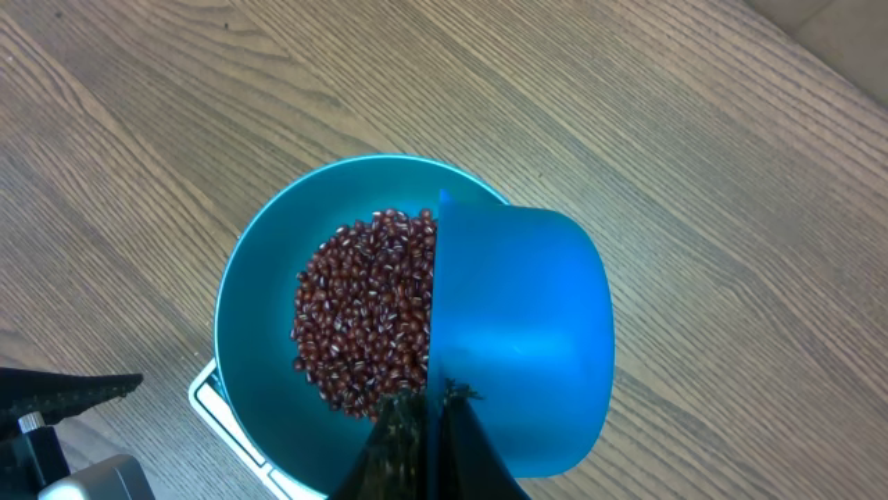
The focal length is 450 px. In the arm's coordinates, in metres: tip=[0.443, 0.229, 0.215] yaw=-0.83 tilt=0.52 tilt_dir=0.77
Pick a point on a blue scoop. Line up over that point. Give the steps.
Blue scoop: at (521, 334)
Where the gripper would land: (446, 327)
Offset right in the picture ≈ 0.017 m
Offset up in the picture ≈ 0.017 m
Picture right, in the arm's axes = (cos(yaw), sin(yaw)) = (cos(-0.83), sin(-0.83)) = (0.675, -0.738)
Picture up, in the arm's axes = (-sin(yaw), cos(yaw)) = (0.738, 0.675)
Move = offset right * picture right + offset up * picture up = 0.017 * (0.675, -0.738) + 0.017 * (0.738, 0.675) = (0.024, -0.001) m
New position = tip + move = (0.443, 0.229) + (0.024, -0.001) = (0.467, 0.228) m
Length of the move = sqrt(0.024^2 + (-0.001)^2) = 0.024 m
Lined up before moving (within 0.02 m)? 0.024 >= 0.02, so no
